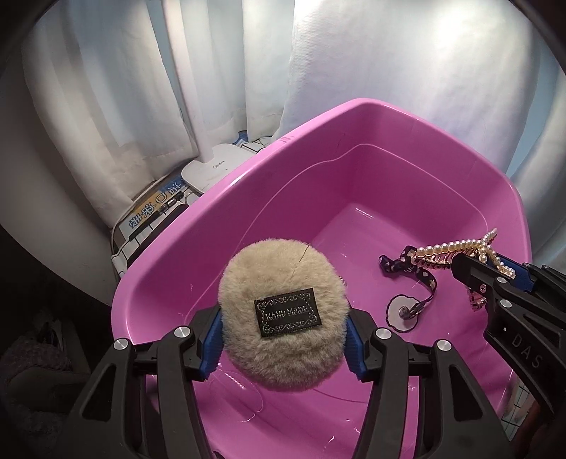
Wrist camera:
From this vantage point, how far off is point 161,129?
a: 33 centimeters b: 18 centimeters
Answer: a
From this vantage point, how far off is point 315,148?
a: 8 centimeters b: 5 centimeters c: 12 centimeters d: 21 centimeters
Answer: d
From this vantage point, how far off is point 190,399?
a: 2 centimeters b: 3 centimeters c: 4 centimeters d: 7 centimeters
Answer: c
